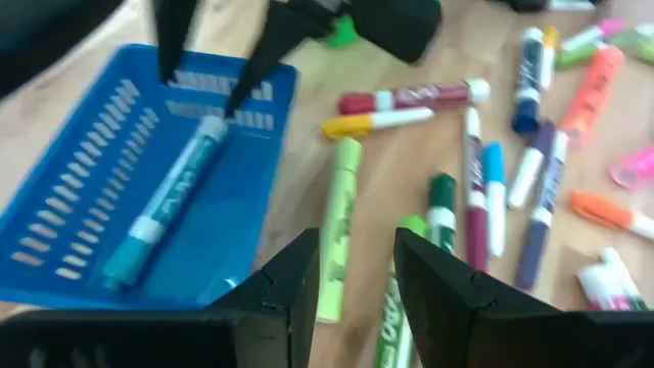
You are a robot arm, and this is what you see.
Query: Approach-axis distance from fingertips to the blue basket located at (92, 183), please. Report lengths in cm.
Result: 8.0 centimetres
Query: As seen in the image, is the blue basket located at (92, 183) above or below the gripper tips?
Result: above
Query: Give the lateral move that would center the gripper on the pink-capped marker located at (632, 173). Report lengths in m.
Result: right 0.216 metres
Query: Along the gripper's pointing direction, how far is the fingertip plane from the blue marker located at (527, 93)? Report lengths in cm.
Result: 17.6 centimetres
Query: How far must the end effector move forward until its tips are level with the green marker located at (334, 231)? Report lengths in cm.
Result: 7.7 centimetres
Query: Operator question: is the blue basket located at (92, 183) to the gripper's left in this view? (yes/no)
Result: yes
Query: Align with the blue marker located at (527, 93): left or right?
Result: right
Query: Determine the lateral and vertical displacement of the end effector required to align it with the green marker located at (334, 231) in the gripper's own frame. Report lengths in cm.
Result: left 0.7 centimetres, down 3.5 centimetres
